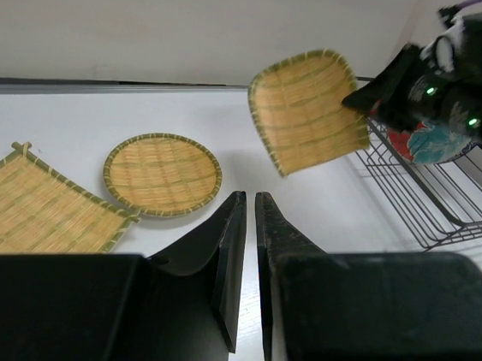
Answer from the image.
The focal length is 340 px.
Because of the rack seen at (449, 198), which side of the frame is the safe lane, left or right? Left.
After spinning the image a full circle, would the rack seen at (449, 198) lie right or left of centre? Right.
